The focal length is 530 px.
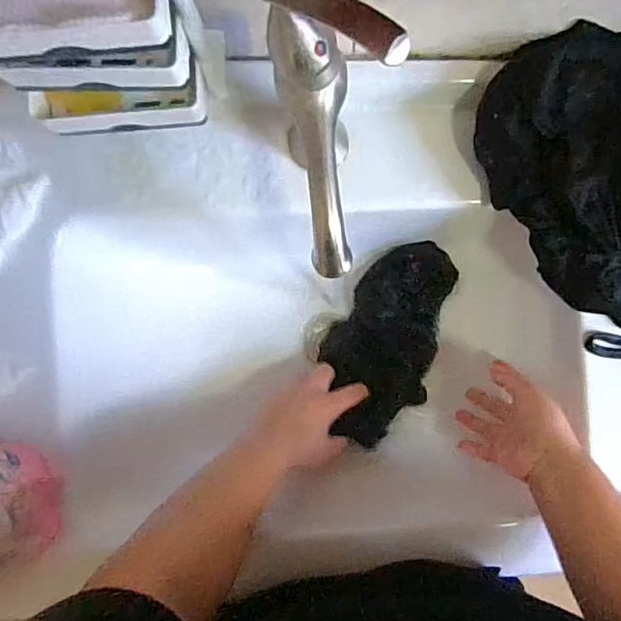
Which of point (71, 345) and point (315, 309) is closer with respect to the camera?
point (71, 345)

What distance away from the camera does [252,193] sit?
1.685 ft

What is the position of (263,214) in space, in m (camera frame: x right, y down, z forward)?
(-0.041, -0.087, 0.522)

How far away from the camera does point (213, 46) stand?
0.457m

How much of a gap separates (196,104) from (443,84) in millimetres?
218

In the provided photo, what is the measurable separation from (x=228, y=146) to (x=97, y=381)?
25.3cm

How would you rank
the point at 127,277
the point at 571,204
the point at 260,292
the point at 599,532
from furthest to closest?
the point at 260,292 → the point at 127,277 → the point at 571,204 → the point at 599,532

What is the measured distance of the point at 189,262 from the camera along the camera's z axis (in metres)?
0.592

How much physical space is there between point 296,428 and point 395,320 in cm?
17.1

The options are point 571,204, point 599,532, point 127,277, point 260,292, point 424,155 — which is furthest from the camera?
point 260,292

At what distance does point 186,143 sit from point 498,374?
1.175ft

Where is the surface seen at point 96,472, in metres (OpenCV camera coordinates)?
(-0.201, 0.156, 0.519)

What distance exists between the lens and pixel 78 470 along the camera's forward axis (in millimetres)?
507

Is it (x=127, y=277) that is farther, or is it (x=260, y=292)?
(x=260, y=292)

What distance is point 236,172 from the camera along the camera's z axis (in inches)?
20.25

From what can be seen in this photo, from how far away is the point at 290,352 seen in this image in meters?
0.625

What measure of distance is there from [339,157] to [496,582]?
0.402 meters

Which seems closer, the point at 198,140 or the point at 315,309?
the point at 198,140

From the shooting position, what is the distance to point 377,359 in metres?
0.584

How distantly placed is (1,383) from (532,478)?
0.464 metres

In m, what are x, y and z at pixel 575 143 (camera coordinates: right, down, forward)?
(0.222, -0.139, 0.440)

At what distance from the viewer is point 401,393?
22.94 inches

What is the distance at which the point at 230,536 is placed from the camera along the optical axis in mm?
392
